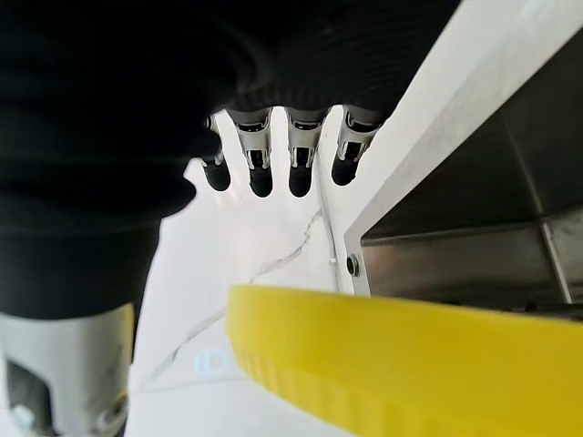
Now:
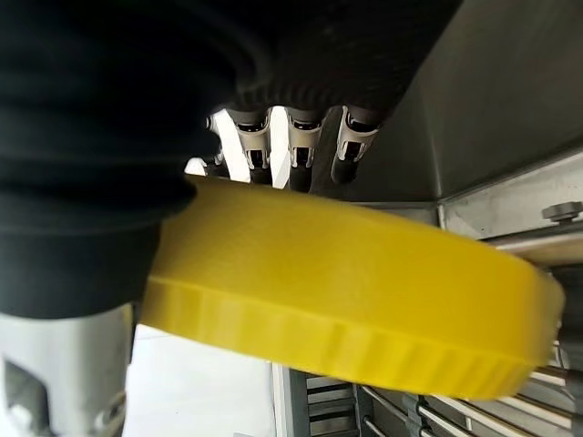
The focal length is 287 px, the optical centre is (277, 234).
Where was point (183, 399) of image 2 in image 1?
out of view
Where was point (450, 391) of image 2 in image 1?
out of view
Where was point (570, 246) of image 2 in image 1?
out of view
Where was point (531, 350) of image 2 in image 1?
out of view
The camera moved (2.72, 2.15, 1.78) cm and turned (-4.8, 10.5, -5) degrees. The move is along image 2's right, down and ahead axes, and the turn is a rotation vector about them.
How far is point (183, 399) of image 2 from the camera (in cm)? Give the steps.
Match in image 1: out of view, so can't triangulate
Depth by eye ≈ 45.8 cm
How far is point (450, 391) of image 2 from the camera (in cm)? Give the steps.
Match in image 1: out of view, so can't triangulate
Depth by eye ≈ 9.9 cm
